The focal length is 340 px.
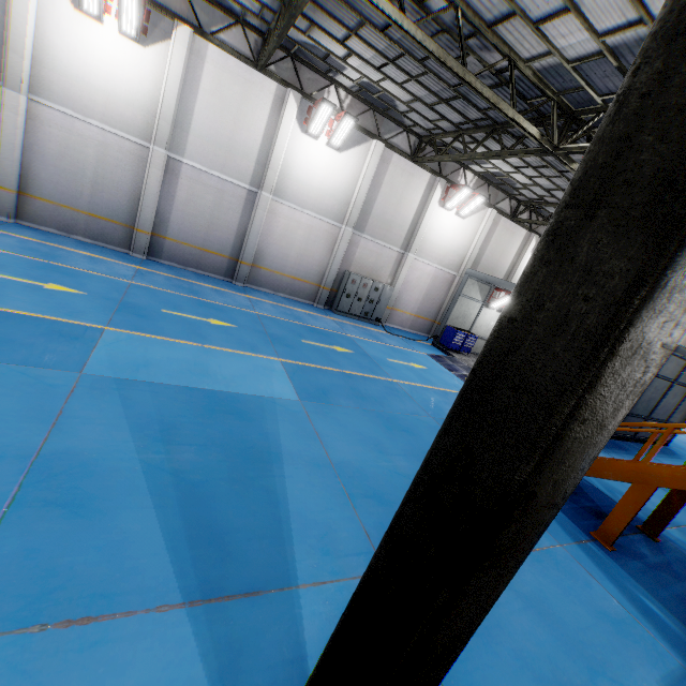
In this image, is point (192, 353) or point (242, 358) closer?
point (192, 353)

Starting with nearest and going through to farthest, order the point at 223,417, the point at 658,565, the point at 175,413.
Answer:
the point at 175,413
the point at 223,417
the point at 658,565

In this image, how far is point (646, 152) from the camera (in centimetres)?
108

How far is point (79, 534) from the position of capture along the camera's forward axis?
3.43m

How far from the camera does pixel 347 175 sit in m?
15.5

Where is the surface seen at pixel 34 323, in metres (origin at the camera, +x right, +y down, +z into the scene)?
(-5.93, -0.38, 6.60)

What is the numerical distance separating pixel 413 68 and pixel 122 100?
978cm

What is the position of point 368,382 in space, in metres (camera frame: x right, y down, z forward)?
(0.75, 1.17, 10.27)

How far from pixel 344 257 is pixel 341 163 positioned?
4.16m

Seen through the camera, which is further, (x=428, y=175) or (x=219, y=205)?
(x=428, y=175)

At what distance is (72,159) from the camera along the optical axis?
38.8 ft

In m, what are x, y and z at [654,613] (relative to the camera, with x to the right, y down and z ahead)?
(4.98, 4.33, 5.48)

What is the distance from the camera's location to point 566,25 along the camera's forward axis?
711cm

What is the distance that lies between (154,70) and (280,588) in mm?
15496

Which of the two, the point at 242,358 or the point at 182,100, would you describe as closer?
the point at 242,358

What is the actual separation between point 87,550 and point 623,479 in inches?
344

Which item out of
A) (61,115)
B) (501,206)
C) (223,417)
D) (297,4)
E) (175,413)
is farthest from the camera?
(501,206)

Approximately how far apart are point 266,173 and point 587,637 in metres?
15.8

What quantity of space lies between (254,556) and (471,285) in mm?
17360

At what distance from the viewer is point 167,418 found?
549 cm

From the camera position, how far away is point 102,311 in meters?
8.11

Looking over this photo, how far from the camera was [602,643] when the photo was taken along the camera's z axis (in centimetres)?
456

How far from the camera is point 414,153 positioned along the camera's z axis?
16.3 m
